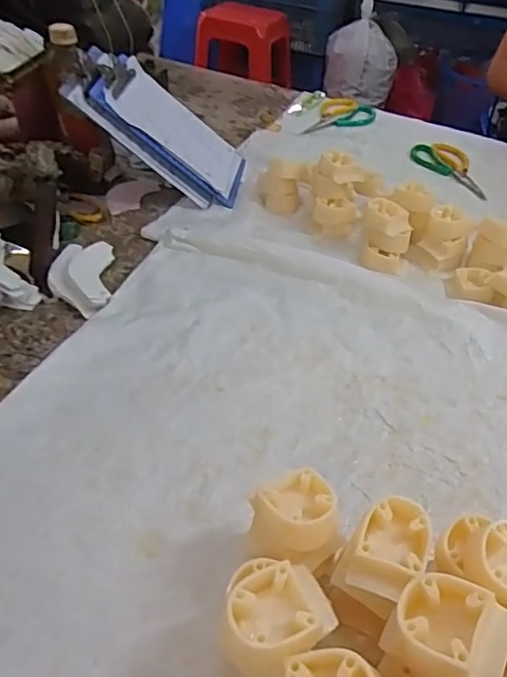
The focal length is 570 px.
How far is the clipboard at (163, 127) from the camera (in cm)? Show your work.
Edges: (78, 60), (237, 191)
Real span ≈ 29.1 cm
Span in pixels = √((237 - 78)² + (191 - 60)²) = 206 px
Depth = focal length · real span / span in pixels = 570 · 29.1 / 206 = 80.5 cm
